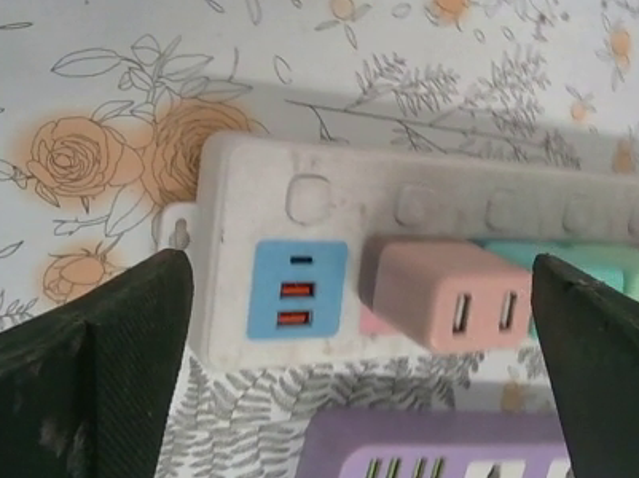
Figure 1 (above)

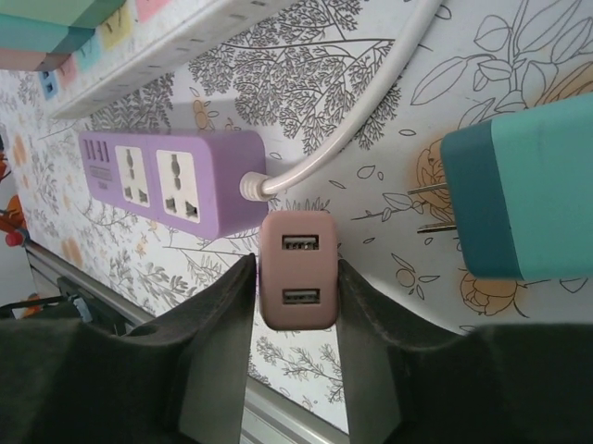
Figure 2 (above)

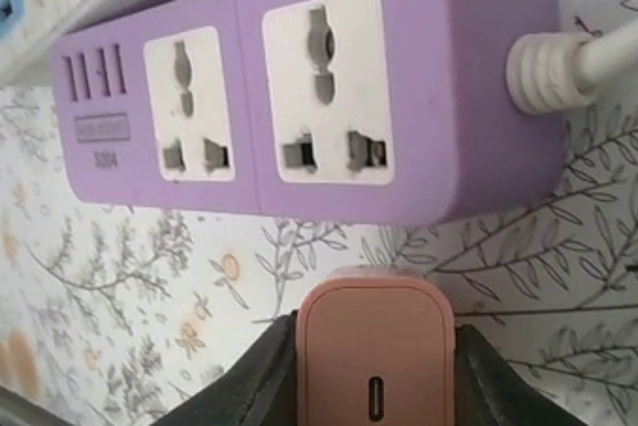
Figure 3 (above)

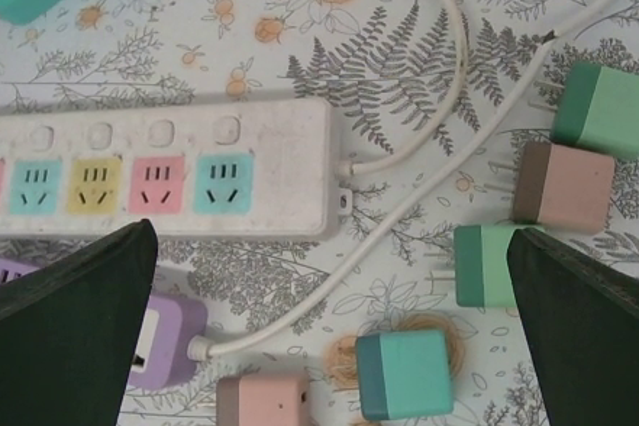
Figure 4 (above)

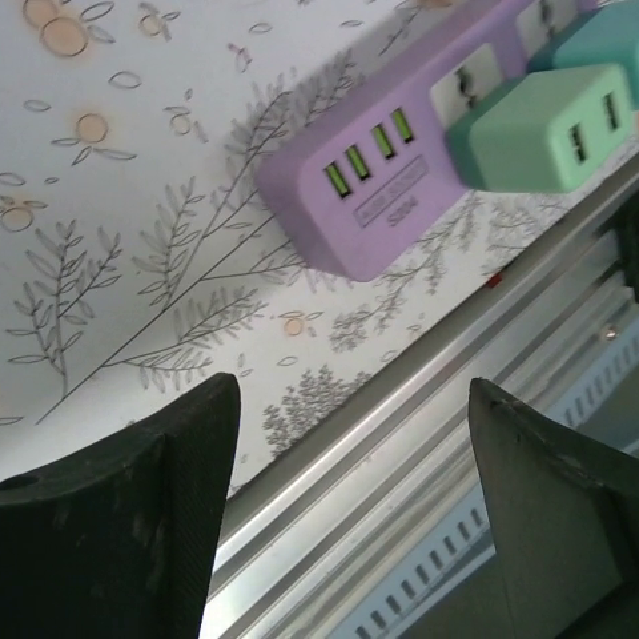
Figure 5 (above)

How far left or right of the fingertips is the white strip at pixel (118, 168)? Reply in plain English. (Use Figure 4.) I need to move sideways to line up with the white strip at pixel (118, 168), and the move is 0.130 meters left.
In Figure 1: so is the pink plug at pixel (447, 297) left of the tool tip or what No.
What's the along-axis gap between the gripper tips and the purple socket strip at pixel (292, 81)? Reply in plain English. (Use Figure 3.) Moving straight along its axis, the tool tip reaches the level of the purple socket strip at pixel (292, 81) after 0.034 meters.
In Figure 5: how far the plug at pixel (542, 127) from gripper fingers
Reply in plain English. The gap from the gripper tips to the plug at pixel (542, 127) is around 0.095 meters.
